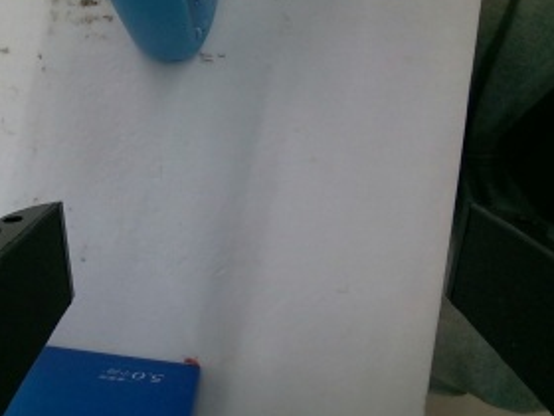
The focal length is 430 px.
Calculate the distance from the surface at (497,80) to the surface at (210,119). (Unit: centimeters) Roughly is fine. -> roughly 28 cm
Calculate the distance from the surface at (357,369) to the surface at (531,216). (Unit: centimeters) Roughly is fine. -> roughly 21 cm
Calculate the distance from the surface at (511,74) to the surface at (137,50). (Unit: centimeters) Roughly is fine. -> roughly 32 cm
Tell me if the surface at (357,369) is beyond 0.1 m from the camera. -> yes
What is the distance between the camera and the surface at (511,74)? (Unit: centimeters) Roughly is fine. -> roughly 40 cm
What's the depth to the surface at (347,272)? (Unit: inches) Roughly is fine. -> roughly 11 in
